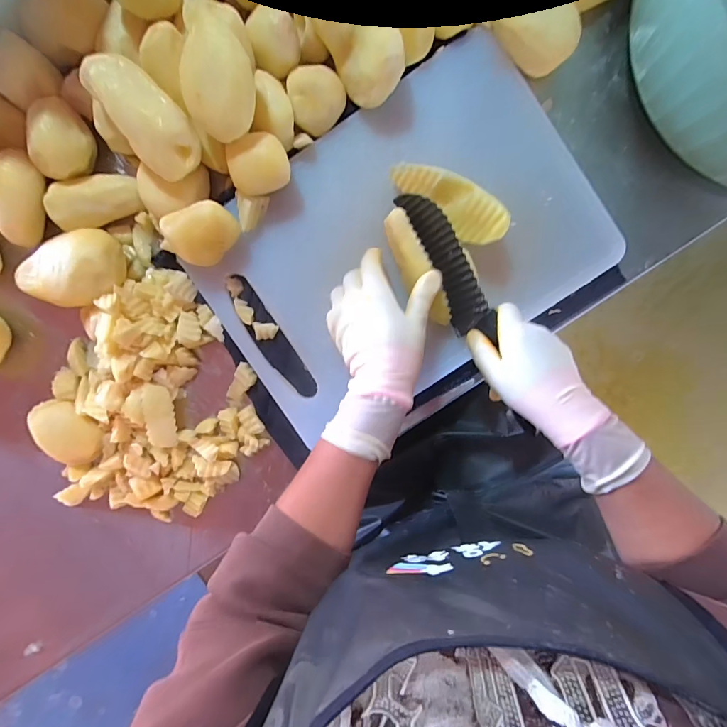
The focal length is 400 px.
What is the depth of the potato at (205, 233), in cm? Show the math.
Edges: (165, 248), (236, 219)
Physical span ≈ 7.4 cm
Apparent span = sqrt((236 - 165)^2 + (248 - 219)^2) = 77 px
Depth = focal length * physical span / apparent span = 400 * 7.4 / 77 = 38.4 cm
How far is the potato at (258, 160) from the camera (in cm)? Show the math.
Edges: (227, 164), (290, 164)
Physical span ≈ 6.1 cm
Apparent span = 290 - 227 = 63 px
Depth = focal length * physical span / apparent span = 400 * 6.1 / 63 = 38.7 cm
